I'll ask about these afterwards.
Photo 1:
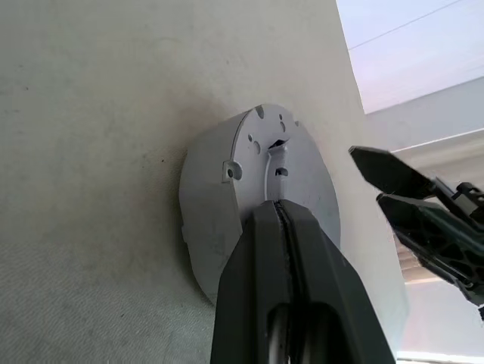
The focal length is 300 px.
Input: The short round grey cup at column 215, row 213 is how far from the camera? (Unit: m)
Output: Roughly 0.094 m
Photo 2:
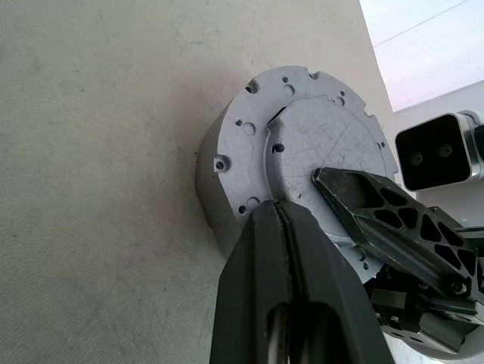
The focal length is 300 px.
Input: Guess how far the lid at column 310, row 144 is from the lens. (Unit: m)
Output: Roughly 0.113 m
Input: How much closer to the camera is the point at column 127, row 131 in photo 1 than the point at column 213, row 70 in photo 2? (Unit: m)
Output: 0.044 m
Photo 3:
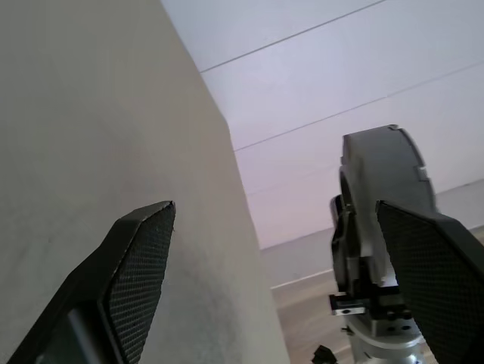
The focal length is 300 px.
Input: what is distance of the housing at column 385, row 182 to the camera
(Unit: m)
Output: Roughly 0.137 m
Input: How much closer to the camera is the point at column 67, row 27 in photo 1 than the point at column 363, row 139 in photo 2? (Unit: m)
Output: 0.046 m
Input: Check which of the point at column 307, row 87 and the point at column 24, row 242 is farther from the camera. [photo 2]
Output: The point at column 307, row 87
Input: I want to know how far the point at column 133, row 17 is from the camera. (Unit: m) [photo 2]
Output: Roughly 0.112 m
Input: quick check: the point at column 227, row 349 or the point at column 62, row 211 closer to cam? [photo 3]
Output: The point at column 62, row 211
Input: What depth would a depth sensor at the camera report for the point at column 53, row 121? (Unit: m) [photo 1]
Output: Roughly 0.076 m
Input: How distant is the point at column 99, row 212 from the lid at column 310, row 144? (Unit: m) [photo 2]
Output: Roughly 0.077 m
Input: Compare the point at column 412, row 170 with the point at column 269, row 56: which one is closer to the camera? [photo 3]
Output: The point at column 412, row 170
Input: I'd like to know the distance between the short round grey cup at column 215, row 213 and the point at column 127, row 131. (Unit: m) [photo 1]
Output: Roughly 0.039 m
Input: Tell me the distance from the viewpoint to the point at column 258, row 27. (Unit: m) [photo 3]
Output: Roughly 0.654 m
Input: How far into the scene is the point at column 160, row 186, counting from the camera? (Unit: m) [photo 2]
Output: Roughly 0.102 m
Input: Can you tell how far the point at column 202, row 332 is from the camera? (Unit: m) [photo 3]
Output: Roughly 0.250 m
